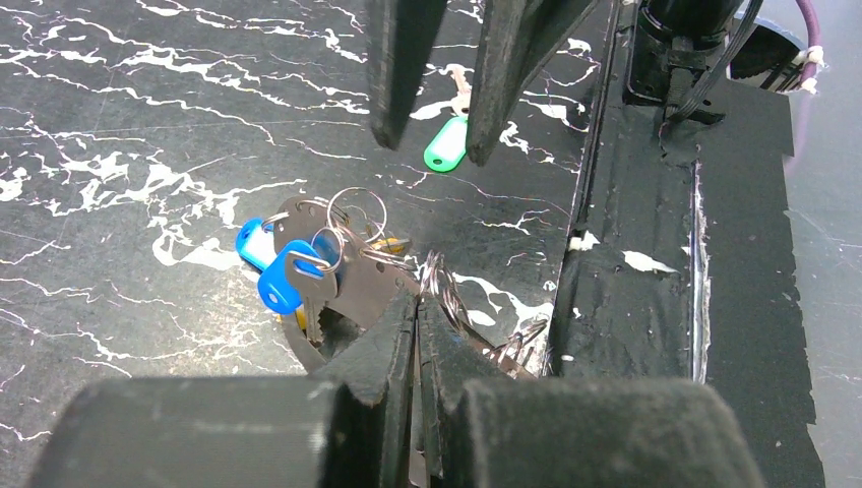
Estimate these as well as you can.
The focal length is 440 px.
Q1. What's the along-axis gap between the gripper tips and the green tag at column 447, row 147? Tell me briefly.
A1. Roughly 0.145 m ahead of the tips.

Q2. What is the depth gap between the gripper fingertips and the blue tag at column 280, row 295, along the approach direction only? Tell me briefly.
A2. Something like 0.027 m.

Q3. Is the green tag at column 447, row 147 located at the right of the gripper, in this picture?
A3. Yes.

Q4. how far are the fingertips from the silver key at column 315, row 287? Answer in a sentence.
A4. The gap is 0.053 m.

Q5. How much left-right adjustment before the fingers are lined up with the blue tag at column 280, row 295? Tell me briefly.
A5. Just about 0.061 m left.

